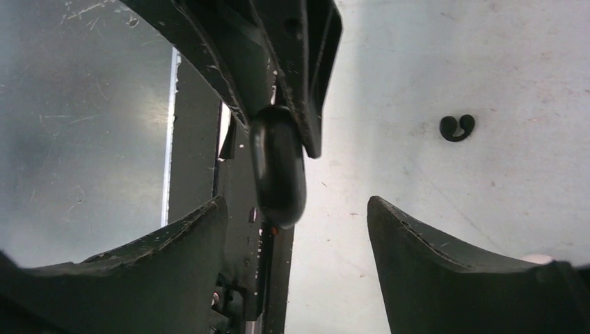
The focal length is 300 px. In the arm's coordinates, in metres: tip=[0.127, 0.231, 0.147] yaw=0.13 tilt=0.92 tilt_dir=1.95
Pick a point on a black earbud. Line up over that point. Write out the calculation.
Black earbud: at (447, 126)
Spot straight below the gripper: (298, 202)
Offset right in the image ≈ 0.088 m
Offset up in the image ≈ 0.049 m
Image right, in the arm's axes = (cos(yaw), sin(yaw)) = (cos(0.13), sin(0.13)) = (0.992, 0.130)
Image up, in the arm's axes = (-sin(yaw), cos(yaw)) = (-0.130, 0.992)
Move = offset right * image right + offset up * image up = 0.088 * (0.992, 0.130) + 0.049 * (-0.130, 0.992) = (0.081, 0.060) m
Goal = tip + move = (0.127, 0.231) + (0.081, 0.060) = (0.208, 0.291) m
Length of the move = sqrt(0.081^2 + 0.060^2) = 0.101 m
Lined up to begin with (within 0.02 m)? 0.101 >= 0.02, so no
